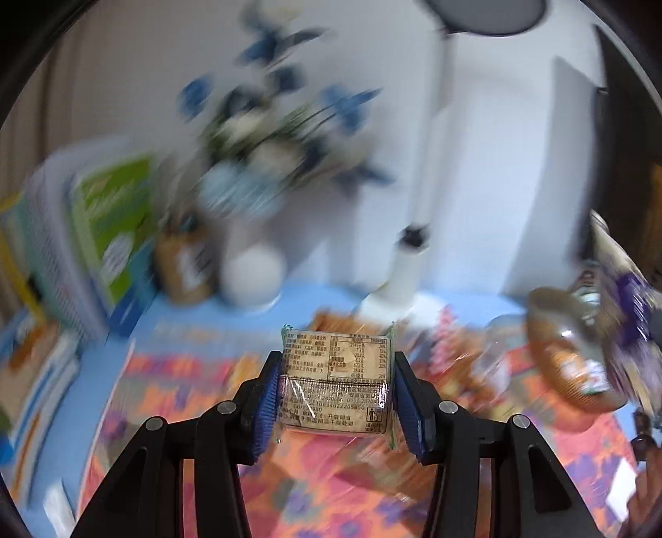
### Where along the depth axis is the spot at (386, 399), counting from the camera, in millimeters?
The camera is 98mm from the spot at (386, 399).

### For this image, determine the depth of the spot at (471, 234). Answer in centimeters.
About 39.3cm.

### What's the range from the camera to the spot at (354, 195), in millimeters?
The camera is 367mm from the spot at (354, 195).

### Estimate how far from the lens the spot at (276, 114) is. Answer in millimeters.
Around 253mm.

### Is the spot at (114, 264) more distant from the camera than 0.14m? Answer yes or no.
yes

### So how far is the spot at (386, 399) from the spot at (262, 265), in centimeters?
Somewhere around 28.2cm.

